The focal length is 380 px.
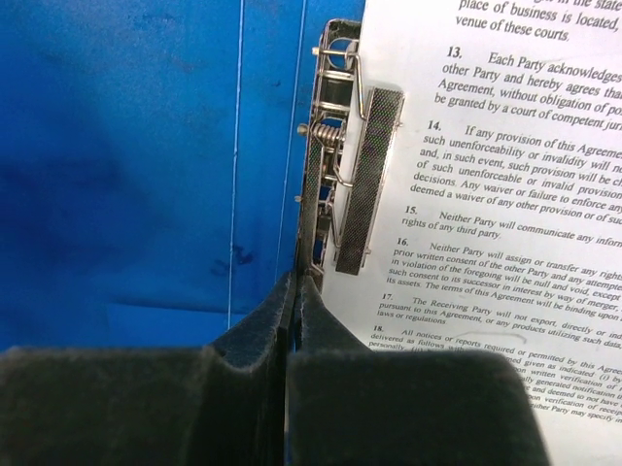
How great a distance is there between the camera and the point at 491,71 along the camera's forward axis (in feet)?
0.38

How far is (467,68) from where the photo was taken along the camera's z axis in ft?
0.38

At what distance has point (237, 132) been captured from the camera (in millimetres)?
128

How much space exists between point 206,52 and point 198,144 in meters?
0.03

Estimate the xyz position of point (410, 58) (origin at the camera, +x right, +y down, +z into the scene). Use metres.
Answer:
(0.029, -0.054, 0.115)

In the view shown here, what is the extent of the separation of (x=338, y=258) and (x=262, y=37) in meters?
0.08

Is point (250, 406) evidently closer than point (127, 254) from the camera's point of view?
Yes

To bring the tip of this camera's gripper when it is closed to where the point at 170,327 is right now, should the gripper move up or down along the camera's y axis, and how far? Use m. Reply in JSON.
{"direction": "down", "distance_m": 0.022}

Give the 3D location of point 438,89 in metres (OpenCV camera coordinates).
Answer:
(0.039, -0.046, 0.119)

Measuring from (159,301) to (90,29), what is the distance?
0.10m

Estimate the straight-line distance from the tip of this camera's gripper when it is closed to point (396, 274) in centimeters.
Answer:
3.8

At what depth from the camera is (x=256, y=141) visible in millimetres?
129

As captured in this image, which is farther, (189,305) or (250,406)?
(189,305)

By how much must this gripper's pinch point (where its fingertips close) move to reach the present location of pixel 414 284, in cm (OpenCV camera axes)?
(4.6, 0.0, 0.4)

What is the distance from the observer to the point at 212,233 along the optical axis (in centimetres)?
14.7

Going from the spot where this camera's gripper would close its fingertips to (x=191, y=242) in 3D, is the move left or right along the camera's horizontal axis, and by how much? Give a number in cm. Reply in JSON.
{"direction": "left", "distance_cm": 4.2}

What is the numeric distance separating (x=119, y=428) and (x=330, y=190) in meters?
0.11

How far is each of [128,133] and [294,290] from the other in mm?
79

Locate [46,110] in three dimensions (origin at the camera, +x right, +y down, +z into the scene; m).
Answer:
(-0.091, -0.043, 0.128)

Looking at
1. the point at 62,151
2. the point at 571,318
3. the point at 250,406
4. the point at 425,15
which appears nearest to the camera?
the point at 250,406

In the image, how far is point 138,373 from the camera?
0.104ft

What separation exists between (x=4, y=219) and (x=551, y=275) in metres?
0.22

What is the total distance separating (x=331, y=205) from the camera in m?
0.14

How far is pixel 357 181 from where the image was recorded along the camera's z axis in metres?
0.13

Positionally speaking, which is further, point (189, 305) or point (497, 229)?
point (189, 305)

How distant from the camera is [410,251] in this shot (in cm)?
14.6

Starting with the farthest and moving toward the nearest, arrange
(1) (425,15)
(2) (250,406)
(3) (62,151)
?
(3) (62,151), (1) (425,15), (2) (250,406)
